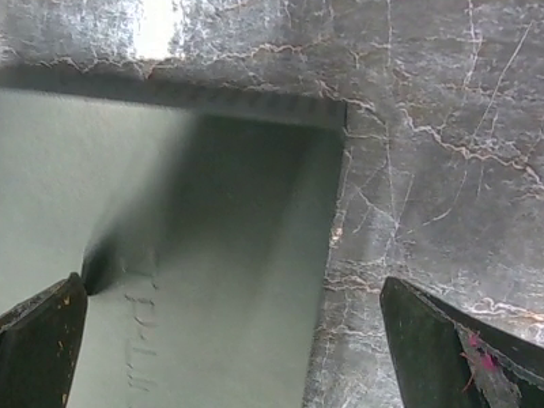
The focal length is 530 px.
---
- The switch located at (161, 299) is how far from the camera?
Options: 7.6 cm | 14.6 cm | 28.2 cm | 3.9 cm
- 14.6 cm
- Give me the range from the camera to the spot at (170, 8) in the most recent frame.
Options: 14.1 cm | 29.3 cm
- 14.1 cm
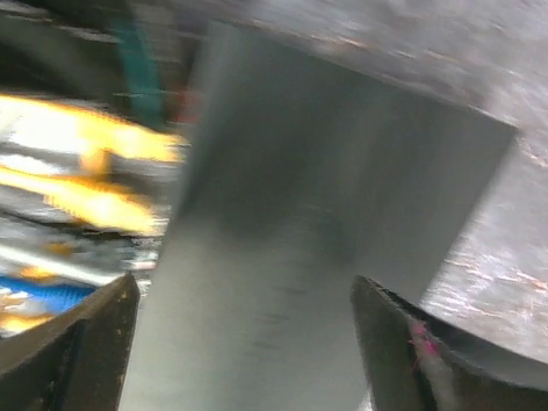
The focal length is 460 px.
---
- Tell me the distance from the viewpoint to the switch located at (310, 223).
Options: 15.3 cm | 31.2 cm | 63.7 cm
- 15.3 cm
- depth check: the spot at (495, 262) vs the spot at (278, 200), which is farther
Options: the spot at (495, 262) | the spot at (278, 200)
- the spot at (495, 262)
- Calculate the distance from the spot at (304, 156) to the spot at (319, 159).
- 0.5 cm
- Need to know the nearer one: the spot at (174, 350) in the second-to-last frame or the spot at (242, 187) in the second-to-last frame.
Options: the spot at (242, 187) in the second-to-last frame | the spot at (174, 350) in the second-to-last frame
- the spot at (242, 187) in the second-to-last frame
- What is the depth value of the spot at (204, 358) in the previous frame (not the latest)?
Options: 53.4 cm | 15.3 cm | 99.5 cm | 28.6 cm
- 15.3 cm
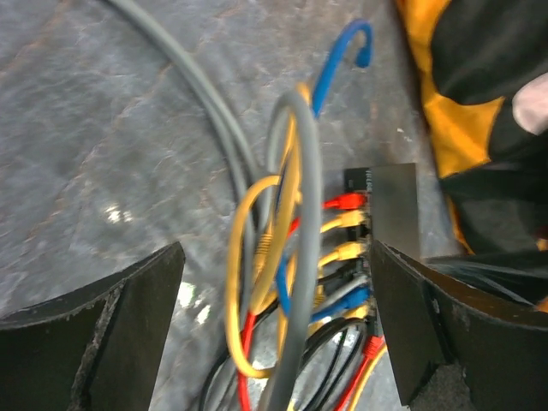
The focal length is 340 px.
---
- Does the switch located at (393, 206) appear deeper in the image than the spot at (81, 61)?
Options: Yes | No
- Yes
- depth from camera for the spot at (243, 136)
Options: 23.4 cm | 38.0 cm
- 23.4 cm
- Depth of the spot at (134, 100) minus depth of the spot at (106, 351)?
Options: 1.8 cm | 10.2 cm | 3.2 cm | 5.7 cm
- 10.2 cm
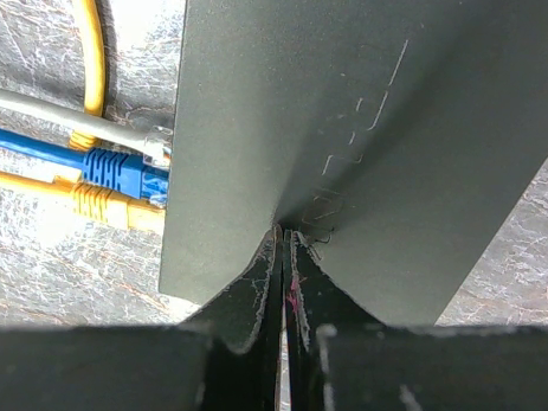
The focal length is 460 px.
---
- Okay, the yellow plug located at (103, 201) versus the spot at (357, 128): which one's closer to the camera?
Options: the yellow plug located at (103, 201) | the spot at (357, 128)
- the spot at (357, 128)
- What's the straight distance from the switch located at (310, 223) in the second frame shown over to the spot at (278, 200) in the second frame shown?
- 1.4 cm
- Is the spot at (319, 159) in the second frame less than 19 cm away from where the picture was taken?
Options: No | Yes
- Yes
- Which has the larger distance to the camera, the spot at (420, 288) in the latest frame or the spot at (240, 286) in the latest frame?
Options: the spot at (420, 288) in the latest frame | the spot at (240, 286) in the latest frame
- the spot at (420, 288) in the latest frame
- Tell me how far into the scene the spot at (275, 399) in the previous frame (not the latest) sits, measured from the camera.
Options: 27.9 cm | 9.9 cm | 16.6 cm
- 9.9 cm
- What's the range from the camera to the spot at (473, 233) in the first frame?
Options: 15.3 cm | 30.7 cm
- 15.3 cm
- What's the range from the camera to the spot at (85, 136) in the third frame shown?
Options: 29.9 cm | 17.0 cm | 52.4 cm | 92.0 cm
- 17.0 cm
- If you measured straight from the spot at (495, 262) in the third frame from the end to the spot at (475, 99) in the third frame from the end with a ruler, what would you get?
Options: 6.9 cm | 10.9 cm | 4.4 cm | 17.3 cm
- 6.9 cm
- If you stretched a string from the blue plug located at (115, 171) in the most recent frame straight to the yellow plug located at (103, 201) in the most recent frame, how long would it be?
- 1.5 cm
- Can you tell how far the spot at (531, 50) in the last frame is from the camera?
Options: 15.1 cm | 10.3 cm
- 10.3 cm
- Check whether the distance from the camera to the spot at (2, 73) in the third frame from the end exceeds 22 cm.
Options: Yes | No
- No
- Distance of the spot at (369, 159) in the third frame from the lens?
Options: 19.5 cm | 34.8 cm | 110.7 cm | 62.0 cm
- 34.8 cm
